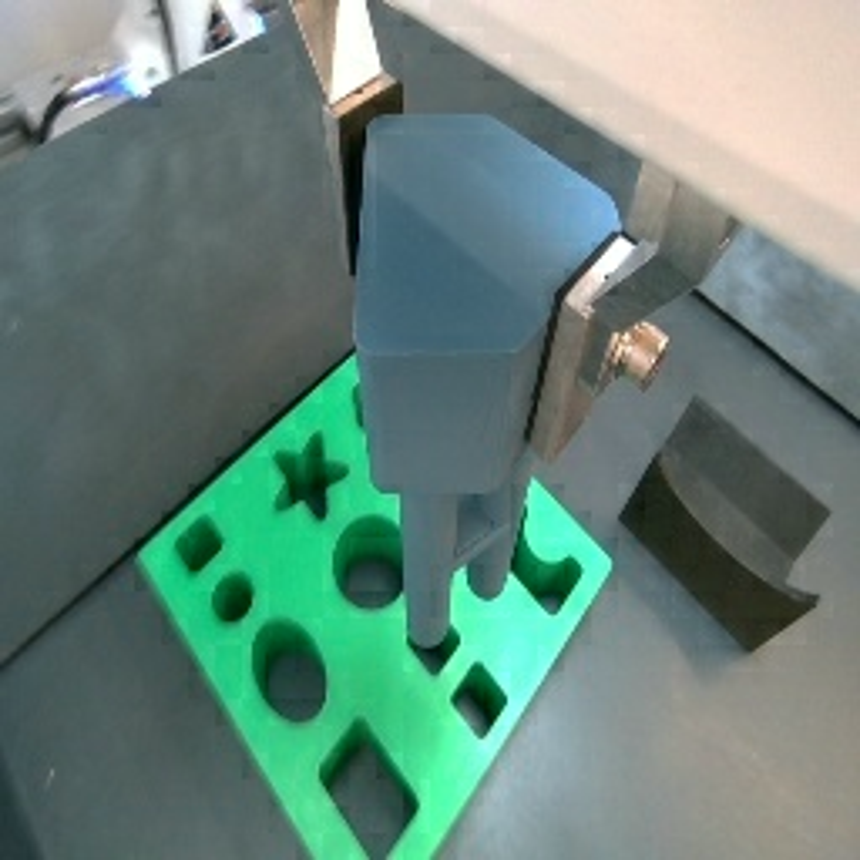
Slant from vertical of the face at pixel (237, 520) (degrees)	90
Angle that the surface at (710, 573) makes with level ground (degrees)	90
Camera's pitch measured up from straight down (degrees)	35
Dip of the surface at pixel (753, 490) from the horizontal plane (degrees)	40
